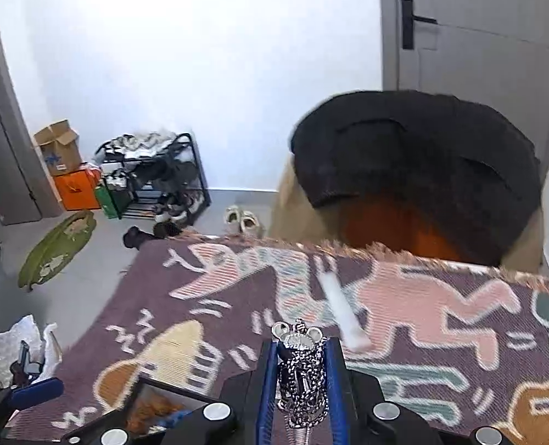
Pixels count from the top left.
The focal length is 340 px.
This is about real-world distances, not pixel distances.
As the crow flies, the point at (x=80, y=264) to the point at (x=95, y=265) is 13 centimeters.
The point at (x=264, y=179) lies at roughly 194 centimeters from the camera.
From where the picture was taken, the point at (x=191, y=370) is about 35 centimeters away.
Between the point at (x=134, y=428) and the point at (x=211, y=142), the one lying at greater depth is the point at (x=211, y=142).
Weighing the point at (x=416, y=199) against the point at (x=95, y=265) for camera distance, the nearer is the point at (x=416, y=199).
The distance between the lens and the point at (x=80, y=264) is 181 centimeters.
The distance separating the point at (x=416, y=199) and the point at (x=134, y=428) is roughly 54 centimeters.
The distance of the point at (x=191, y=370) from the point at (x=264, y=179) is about 164 centimeters.
